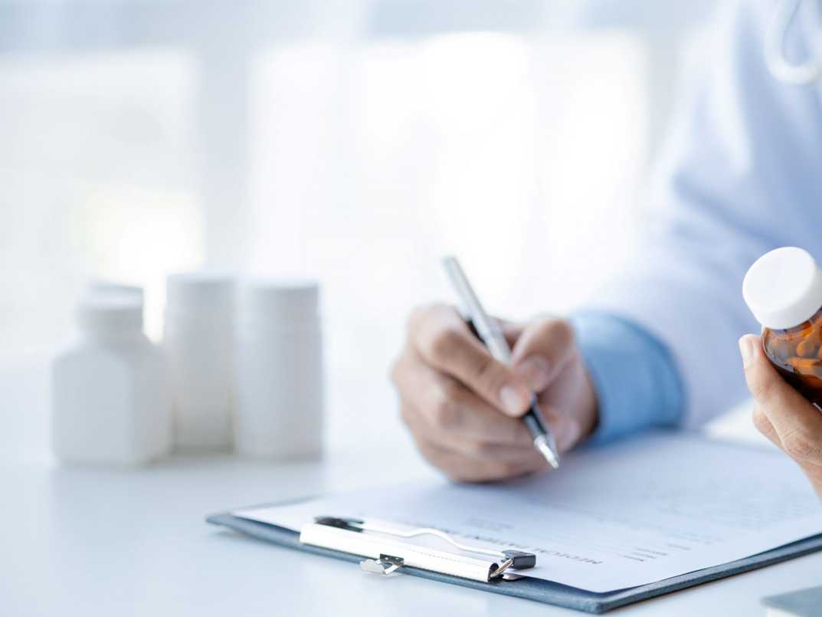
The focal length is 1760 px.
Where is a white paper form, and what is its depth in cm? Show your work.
Position in the image: (608, 511)
Edges: (245, 516), (820, 502)
Size in the image = sqrt((820 - 245)**2 + (516 - 502)**2) = 575 px
Real size ~ 28.5 cm
Depth = focal length * real size / size in the image = 1760 * 28.5 / 575 = 87.2 cm
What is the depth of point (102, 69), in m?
1.277
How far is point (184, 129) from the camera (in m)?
1.313
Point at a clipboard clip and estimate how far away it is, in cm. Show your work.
Position in the image: (415, 553)
Edges: (305, 530), (530, 566)
Size in the image = sqrt((530 - 305)**2 + (566 - 530)**2) = 228 px
Real size ~ 10.2 cm
Depth = focal length * real size / size in the image = 1760 * 10.2 / 228 = 78.7 cm
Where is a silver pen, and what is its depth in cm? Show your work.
Position in the image: (500, 354)
Edges: (447, 257), (558, 467)
Size in the image = sqrt((558 - 447)**2 + (467 - 257)**2) = 238 px
Real size ~ 12.7 cm
Depth = focal length * real size / size in the image = 1760 * 12.7 / 238 = 93.9 cm
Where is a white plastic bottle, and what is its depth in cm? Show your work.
Position in the image: (280, 370)
Edges: (277, 457), (280, 280)
Size in the image = sqrt((280 - 277)**2 + (457 - 280)**2) = 177 px
Real size ~ 10.2 cm
Depth = focal length * real size / size in the image = 1760 * 10.2 / 177 = 101.4 cm
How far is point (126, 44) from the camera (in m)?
1.288
